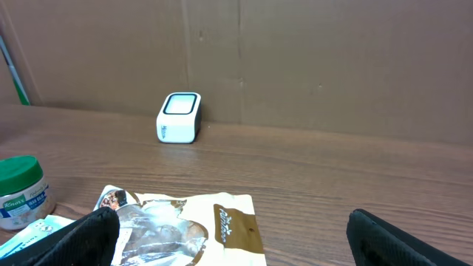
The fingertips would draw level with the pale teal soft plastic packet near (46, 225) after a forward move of 154 millimeters.
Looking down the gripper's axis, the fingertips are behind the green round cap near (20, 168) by 197 millimeters.
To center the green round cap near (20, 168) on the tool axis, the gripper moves 290 millimeters left and 107 millimeters down.
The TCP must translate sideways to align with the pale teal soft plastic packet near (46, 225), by 242 millimeters left.
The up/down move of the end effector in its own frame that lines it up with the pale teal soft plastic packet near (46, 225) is 165 millimeters down.
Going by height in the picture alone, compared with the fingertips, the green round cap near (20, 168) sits higher.
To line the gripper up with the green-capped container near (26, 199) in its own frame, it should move 282 millimeters left and 145 millimeters down.
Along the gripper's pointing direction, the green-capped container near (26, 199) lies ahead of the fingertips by 181 millimeters.
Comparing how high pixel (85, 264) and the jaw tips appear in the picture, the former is lower.
